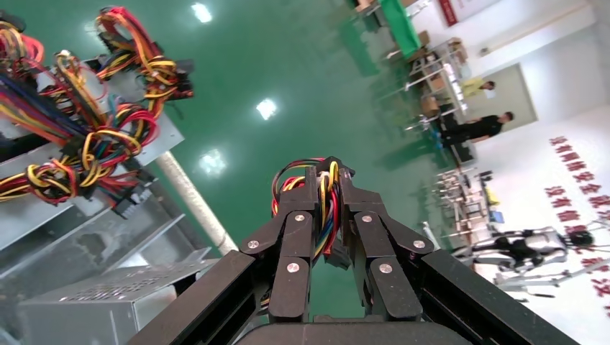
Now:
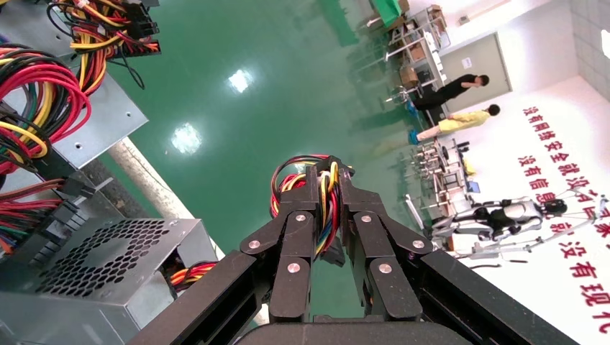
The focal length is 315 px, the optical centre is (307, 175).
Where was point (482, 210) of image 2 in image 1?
[503, 239]
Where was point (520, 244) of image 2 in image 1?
[545, 277]
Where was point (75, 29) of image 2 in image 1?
[148, 87]
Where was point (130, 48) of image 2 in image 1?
[177, 95]
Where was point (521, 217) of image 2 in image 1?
[544, 248]
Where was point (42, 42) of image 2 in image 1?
[128, 93]
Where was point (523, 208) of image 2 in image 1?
[546, 238]
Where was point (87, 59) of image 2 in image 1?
[153, 103]
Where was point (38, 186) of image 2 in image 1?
[127, 173]
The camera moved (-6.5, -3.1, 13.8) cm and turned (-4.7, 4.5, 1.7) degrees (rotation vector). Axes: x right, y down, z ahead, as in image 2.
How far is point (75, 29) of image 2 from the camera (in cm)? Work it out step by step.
In image 1: (148, 87)
Lens distortion: small
With the camera's turn undone = (148, 87) rotated by (4.7, -4.5, -1.7) degrees = (107, 59)
Disparity in x = 107 − 75 = 32 px
Pixels from centre = 107 − 307 = -200 px
Depth = (focal length × move right − pixels from centre × move ahead) / disparity = (315 × (-6.5) − (-200) × 13.8) / 32 = (-2047.5 − (-2760)) / 32 = 712.5 / 32 = 22.3 cm
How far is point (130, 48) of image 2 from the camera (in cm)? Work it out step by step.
In image 1: (177, 95)
Lens distortion: small
With the camera's turn undone = (177, 95) rotated by (4.7, -4.5, -1.7) degrees = (140, 68)
Disparity in y = 68 − 48 = 20 px
Pixels from centre = 68 − 175 = -107 px
Depth = (focal length × move down − pixels from centre × move ahead) / disparity = (315 × (-3.1) − (-107) × 13.8) / 20 = (-976.5 − (-1476.6)) / 20 = 500.1 / 20 = 25.0 cm
